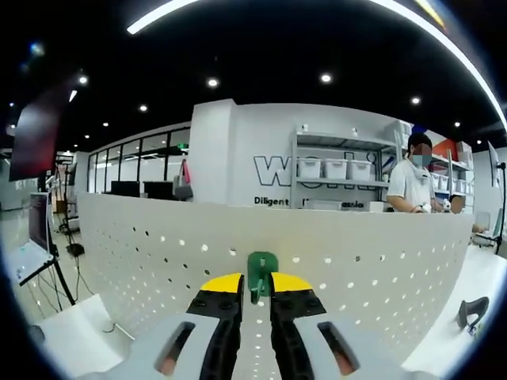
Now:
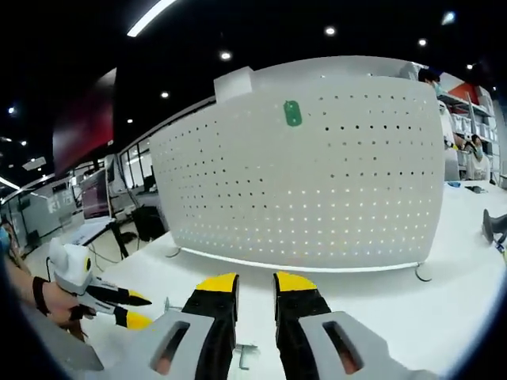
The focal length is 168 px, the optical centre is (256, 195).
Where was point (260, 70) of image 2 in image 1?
[243, 106]
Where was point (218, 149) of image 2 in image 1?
[140, 273]
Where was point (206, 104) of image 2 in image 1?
[181, 128]
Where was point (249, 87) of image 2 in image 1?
[228, 120]
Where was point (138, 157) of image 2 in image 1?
[105, 163]
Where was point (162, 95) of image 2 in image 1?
[140, 107]
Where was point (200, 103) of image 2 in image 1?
[174, 126]
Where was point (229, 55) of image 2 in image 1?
[216, 83]
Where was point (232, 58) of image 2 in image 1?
[219, 86]
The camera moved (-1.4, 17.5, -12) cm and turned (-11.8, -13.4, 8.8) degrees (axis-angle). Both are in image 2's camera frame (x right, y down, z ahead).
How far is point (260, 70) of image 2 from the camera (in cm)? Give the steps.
Same point in image 1: (243, 106)
Lens distortion: too large to triangulate
Estimated depth ~ 235.8 cm
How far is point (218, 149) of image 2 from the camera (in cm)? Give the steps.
Same point in image 1: (140, 273)
Lens distortion: too large to triangulate
Estimated depth ~ 32.5 cm
